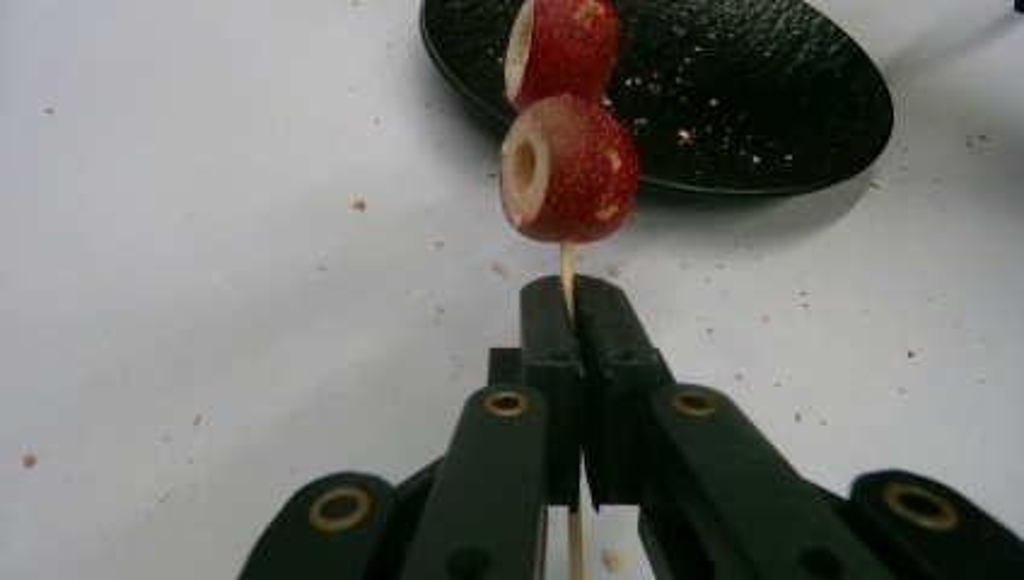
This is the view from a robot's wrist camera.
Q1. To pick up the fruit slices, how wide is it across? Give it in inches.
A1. Roughly 1.0 inches.

